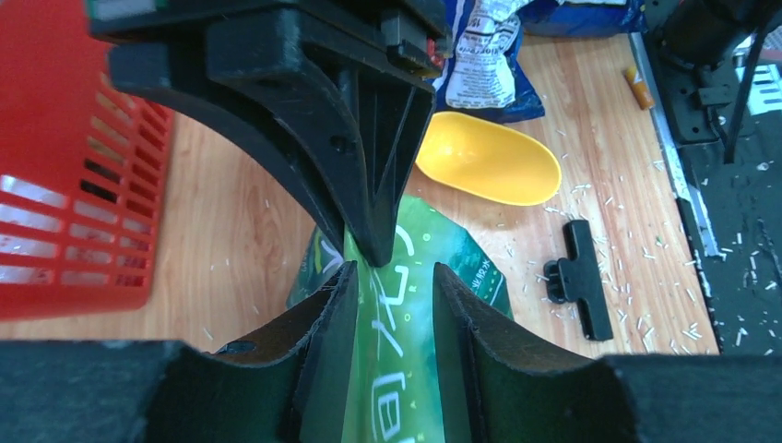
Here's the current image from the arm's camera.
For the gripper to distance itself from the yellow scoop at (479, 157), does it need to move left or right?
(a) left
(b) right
(a)
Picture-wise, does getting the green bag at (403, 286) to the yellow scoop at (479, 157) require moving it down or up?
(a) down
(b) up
(b)
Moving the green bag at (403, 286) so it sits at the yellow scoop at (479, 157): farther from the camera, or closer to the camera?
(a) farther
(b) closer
(a)
